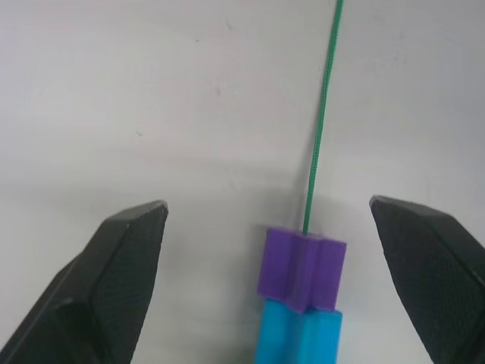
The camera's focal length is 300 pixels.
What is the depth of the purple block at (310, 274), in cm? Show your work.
Real size ≈ 3.0 cm
Opposite edges: (262, 265), (339, 280)
Size in the image = √((339 - 262)² + (280 - 265)²) = 78 px
Distance from the camera = focal length × real size / size in the image = 300 × 3.0 / 78 = 11.5 cm
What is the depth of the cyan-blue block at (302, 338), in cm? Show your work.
Real size ≈ 3.0 cm
Opposite edges: (260, 331), (338, 344)
Size in the image = √((338 - 260)² + (344 - 331)²) = 79 px
Distance from the camera = focal length × real size / size in the image = 300 × 3.0 / 79 = 11.4 cm
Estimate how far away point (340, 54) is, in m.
0.137
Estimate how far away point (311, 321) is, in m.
0.109
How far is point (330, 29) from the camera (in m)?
0.136
